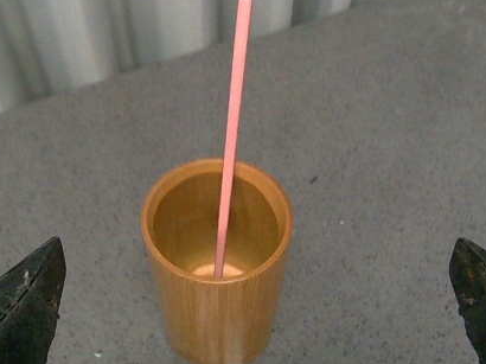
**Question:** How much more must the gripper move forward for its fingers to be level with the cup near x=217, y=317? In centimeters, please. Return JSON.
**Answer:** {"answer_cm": 9.6}

